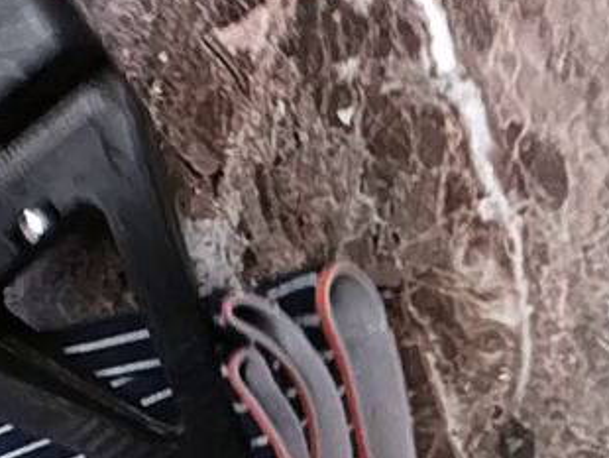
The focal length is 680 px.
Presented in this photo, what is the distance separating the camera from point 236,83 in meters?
0.16

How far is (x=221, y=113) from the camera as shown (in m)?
0.16

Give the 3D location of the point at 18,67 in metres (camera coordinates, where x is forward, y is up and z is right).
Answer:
(0.081, 0.021, -0.037)

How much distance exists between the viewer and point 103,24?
182mm

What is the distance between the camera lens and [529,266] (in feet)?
0.42

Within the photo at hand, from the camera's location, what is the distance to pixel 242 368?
0.382 feet

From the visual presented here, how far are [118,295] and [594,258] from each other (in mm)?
110

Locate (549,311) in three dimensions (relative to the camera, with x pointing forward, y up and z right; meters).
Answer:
(0.124, -0.016, 0.047)

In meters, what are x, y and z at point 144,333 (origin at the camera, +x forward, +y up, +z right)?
(0.134, -0.021, -0.033)

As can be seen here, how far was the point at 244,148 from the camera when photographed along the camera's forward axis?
0.512 feet

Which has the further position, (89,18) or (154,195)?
(89,18)

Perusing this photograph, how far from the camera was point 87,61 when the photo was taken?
0.09 metres

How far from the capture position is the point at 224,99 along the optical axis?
16.1cm

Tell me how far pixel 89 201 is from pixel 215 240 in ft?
0.18

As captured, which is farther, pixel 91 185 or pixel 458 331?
pixel 458 331

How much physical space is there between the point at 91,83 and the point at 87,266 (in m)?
0.08

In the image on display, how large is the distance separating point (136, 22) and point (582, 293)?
0.13 m

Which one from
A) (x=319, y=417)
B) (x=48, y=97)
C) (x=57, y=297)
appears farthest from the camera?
(x=57, y=297)

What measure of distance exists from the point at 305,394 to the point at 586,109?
3.14 inches

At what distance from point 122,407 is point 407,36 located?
9.8 cm

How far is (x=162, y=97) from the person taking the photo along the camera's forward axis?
0.17m

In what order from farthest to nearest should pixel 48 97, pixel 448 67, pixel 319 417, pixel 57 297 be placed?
pixel 57 297
pixel 448 67
pixel 319 417
pixel 48 97

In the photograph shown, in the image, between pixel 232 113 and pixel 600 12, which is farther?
pixel 232 113
